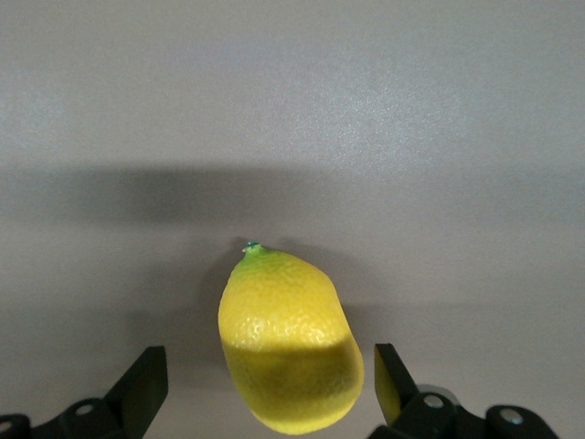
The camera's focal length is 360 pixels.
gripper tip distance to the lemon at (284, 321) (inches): 1.3
